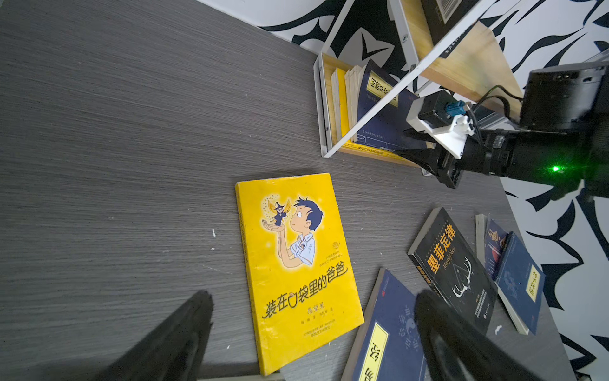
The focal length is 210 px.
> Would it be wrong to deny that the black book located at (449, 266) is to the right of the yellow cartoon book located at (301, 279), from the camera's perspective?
Yes.
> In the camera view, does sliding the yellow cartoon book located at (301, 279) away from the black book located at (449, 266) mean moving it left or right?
Left.
